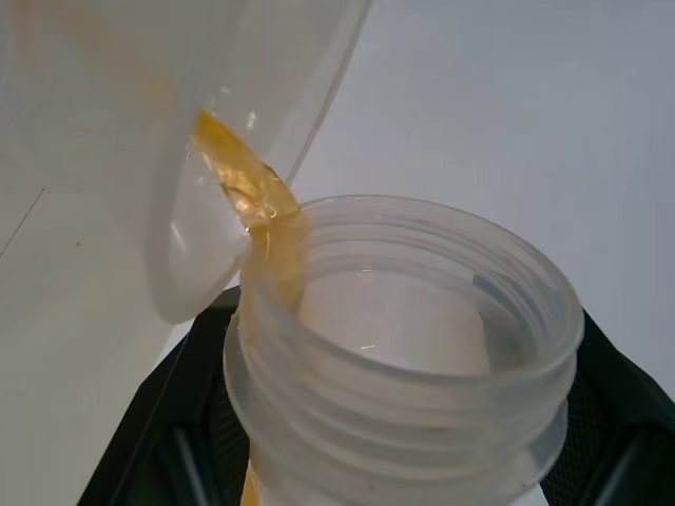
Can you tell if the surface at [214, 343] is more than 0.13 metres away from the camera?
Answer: No.
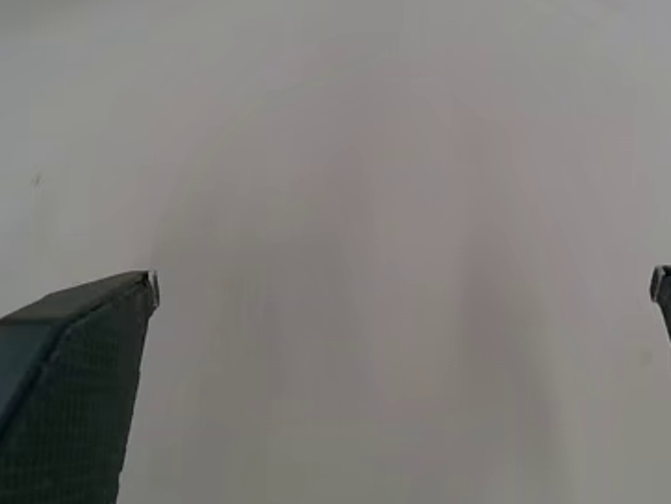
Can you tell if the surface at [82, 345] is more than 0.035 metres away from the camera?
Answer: Yes.
